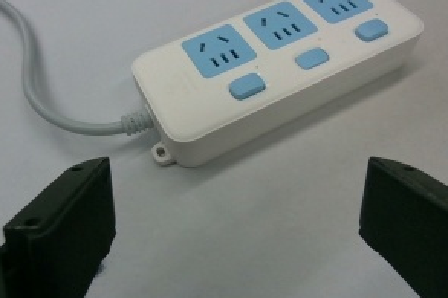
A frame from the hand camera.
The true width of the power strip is 7.4cm.
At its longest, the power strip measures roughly 16.7cm.
